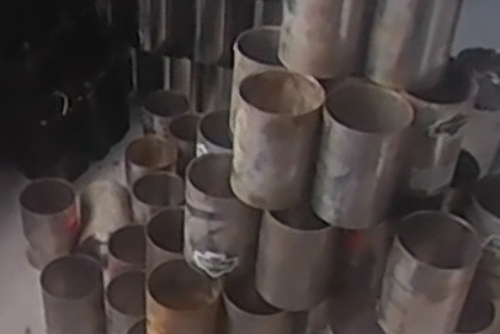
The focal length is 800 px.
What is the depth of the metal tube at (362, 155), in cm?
86.9
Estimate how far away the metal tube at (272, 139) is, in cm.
89.2
